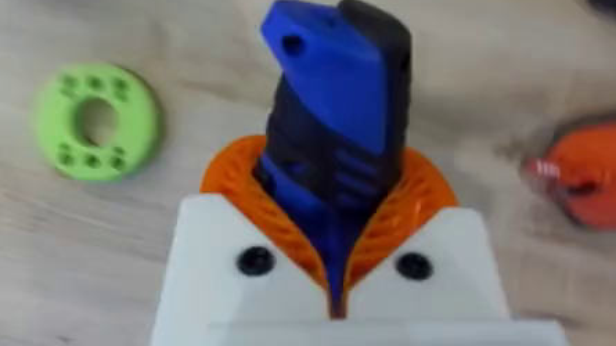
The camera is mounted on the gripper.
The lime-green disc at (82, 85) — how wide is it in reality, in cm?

approximately 9.1 cm

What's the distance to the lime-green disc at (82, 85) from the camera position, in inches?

approximately 14.8 in

